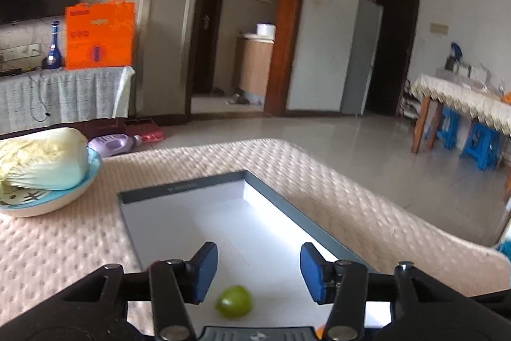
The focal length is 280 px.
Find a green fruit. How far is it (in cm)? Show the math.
Location: (234, 302)
Endpoints: (220, 293), (250, 312)
Size in the image = sqrt((250 - 220)^2 + (312 - 293)^2) = 36 px
True size: about 2.7 cm
Distance from the camera = focal length * true size / size in the image = 280 * 2.7 / 36 = 21.0 cm
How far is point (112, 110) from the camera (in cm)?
147.6
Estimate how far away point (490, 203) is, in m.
1.797
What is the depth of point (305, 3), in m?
2.226
